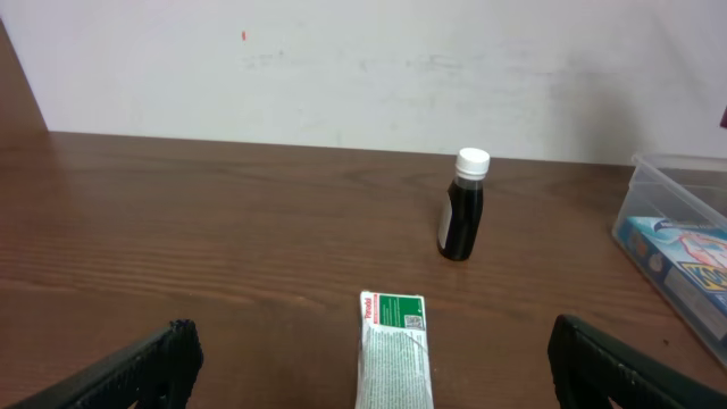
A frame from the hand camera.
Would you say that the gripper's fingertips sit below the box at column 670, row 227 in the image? yes
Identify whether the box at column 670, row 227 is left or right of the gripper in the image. right
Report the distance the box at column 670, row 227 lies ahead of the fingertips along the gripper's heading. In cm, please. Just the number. 25.2
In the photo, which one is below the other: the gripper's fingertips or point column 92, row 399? point column 92, row 399
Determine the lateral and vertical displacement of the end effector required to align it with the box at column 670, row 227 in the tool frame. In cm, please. 30.9 to the right; 11.0 down
